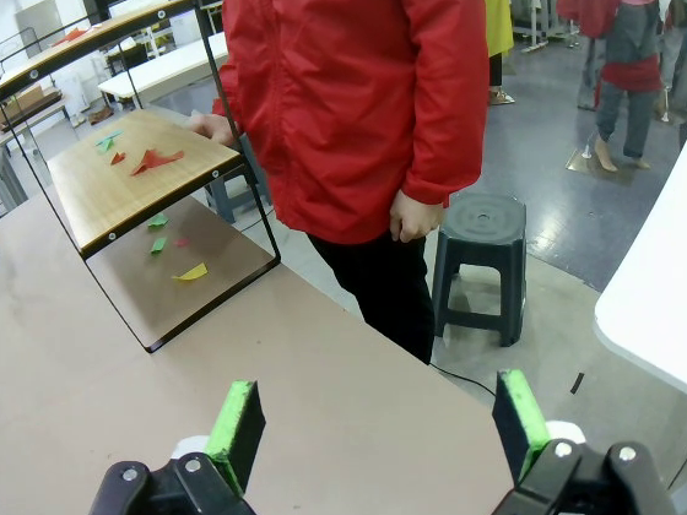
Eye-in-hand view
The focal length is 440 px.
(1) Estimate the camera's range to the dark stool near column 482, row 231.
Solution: ~126 centimeters.
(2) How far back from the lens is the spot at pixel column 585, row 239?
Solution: ~174 centimeters.
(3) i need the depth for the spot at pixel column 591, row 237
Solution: ~174 centimeters.
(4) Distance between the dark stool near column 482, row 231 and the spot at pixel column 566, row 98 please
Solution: ~236 centimeters.
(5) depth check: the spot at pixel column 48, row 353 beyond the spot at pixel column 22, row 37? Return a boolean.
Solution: False
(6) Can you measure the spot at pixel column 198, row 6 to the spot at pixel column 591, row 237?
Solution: ~186 centimeters.
